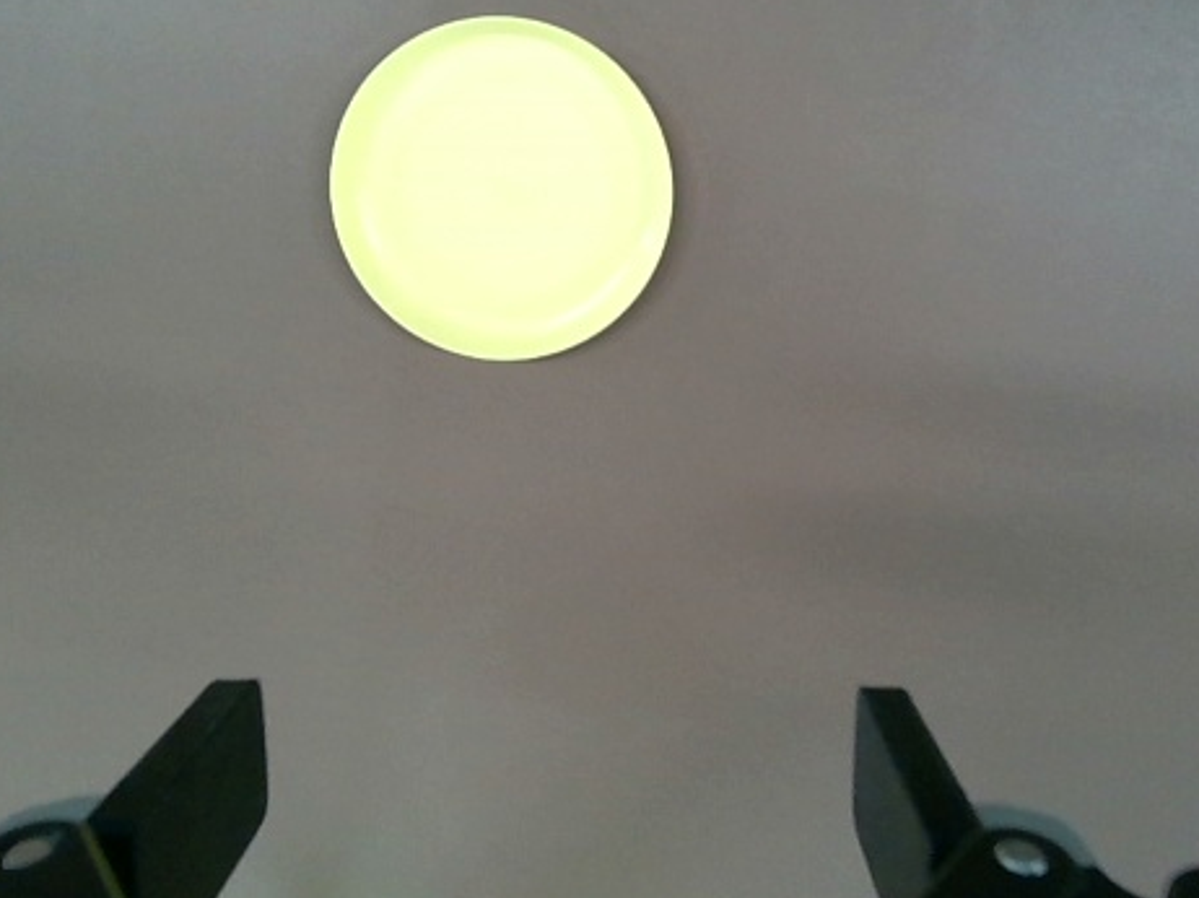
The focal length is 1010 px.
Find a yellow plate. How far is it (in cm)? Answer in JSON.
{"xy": [502, 162], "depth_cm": 55.6}
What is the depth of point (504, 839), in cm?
65.1
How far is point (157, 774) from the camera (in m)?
0.121
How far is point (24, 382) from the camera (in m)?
0.580
